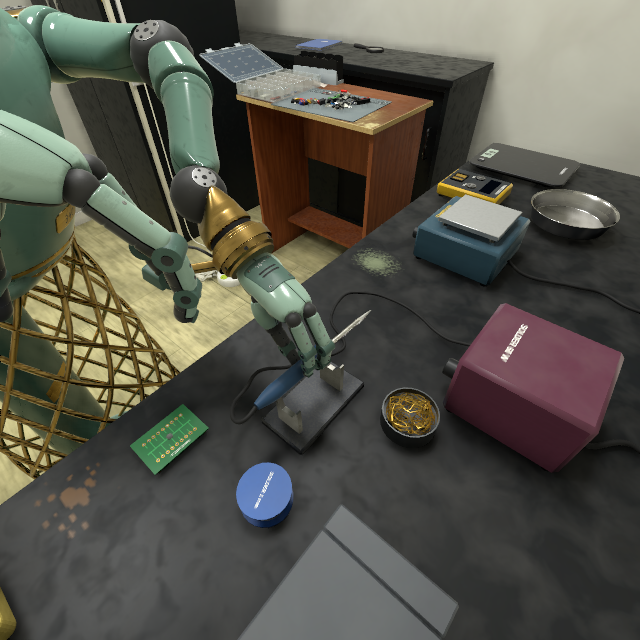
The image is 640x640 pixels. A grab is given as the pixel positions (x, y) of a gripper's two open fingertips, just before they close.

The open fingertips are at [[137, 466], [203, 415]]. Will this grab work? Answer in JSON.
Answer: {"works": true}

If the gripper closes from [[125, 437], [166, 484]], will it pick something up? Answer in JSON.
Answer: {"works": true}

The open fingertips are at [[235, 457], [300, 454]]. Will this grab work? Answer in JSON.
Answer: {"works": false, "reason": "misses"}

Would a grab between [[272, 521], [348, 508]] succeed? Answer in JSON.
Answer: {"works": false, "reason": "finger_hits_object"}

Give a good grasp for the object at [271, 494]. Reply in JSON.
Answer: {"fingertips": [[229, 513], [301, 482]]}

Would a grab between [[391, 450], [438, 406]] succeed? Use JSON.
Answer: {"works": false, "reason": "blocked"}

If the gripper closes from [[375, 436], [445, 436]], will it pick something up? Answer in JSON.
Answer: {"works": false, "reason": "blocked"}

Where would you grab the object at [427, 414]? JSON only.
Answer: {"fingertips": [[377, 403], [436, 445]]}

